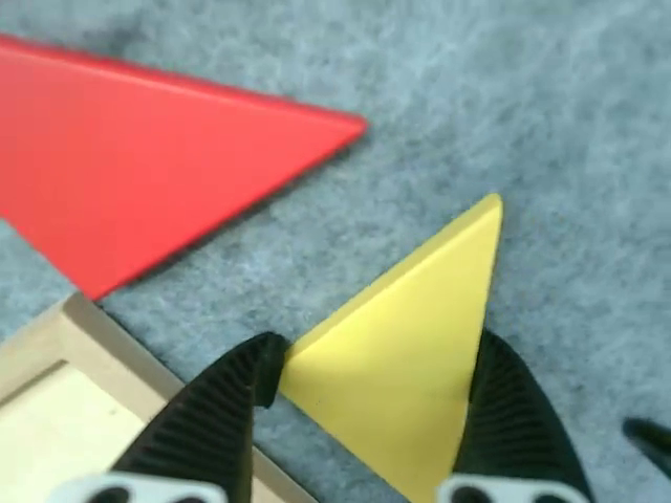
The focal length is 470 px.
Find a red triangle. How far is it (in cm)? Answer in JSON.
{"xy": [137, 193], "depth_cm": 8.7}
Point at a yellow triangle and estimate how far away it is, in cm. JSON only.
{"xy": [404, 335], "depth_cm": 10.2}
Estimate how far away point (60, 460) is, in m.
0.130
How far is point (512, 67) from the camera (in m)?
0.087
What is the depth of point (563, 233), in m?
0.103
